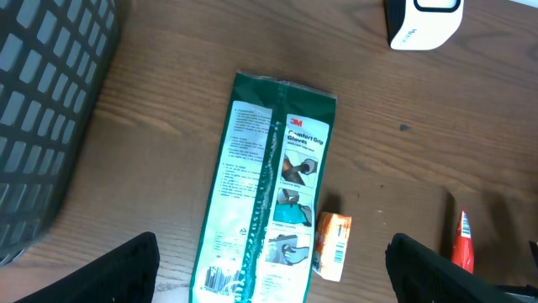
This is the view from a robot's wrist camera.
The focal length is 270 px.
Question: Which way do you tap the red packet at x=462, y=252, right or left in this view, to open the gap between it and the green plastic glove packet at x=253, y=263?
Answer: right

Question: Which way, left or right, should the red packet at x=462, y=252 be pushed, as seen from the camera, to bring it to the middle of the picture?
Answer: left

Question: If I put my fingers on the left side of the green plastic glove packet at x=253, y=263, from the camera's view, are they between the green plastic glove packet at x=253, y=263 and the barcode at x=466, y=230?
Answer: no

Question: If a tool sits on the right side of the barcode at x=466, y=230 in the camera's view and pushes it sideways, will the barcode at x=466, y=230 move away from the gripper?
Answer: no

